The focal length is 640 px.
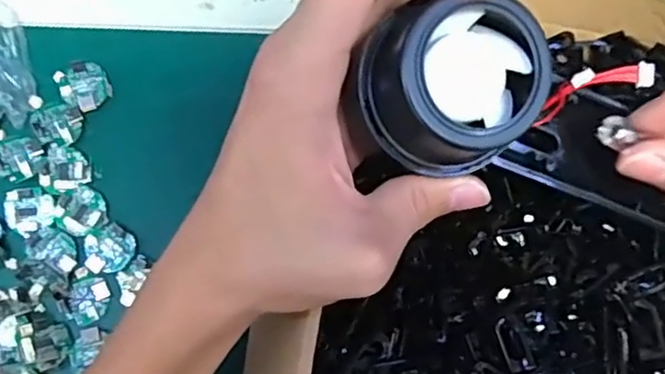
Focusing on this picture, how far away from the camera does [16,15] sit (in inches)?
13.21

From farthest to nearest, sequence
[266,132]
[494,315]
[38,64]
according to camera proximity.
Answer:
[38,64] > [494,315] > [266,132]

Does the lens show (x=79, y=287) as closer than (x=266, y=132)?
No

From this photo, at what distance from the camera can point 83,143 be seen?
0.317 m

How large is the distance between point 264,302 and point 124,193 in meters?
0.139

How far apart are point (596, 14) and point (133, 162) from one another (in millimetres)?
233

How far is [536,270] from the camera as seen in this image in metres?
0.296

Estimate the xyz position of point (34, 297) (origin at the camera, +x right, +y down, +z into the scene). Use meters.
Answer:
(-0.142, 0.053, 0.292)

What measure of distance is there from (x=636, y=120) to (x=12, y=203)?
0.266 m

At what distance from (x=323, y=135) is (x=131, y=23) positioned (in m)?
0.196

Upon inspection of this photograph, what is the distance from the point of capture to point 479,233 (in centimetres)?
30.7

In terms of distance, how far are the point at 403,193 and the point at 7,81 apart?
0.692ft

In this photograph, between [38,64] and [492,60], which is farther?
[38,64]

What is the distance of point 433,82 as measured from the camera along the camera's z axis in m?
0.208

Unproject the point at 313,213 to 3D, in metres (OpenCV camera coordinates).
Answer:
(-0.006, 0.009, 0.196)

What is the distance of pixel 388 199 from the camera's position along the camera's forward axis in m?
0.215

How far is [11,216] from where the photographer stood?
0.300 meters

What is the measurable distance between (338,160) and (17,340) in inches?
7.15

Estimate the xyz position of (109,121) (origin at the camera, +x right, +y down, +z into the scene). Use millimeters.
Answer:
(-114, -32, 326)

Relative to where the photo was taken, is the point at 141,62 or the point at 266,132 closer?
the point at 266,132

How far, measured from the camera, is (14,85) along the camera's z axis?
1.025 feet

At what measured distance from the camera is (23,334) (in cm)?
27.7

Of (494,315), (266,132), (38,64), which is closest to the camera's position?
(266,132)
